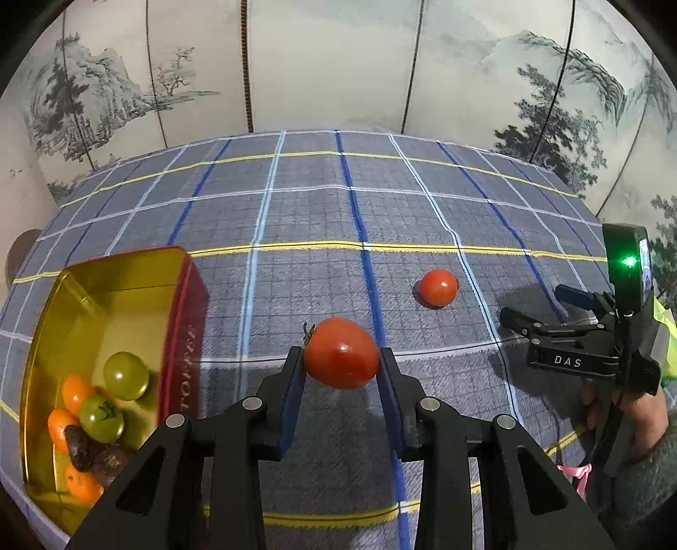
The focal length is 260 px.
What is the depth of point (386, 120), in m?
0.70
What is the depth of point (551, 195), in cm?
39.3
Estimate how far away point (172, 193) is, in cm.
29.7
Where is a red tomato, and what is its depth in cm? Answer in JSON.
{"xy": [342, 354], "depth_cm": 10.0}
